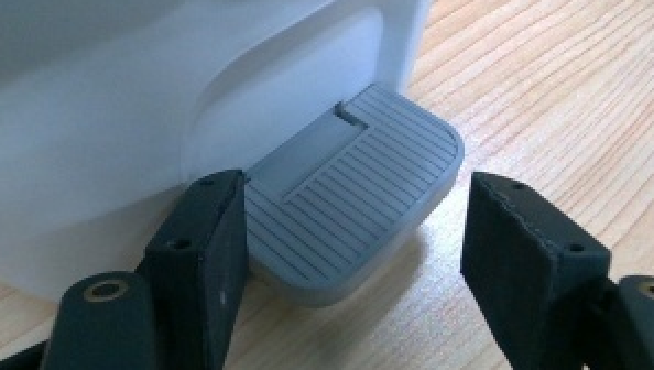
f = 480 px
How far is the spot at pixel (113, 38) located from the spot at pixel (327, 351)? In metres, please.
0.094
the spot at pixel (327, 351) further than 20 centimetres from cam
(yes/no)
no
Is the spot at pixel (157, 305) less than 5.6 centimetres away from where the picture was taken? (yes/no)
no
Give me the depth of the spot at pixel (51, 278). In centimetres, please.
10.8
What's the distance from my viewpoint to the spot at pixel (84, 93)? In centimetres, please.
7.0
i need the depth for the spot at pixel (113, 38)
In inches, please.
2.6
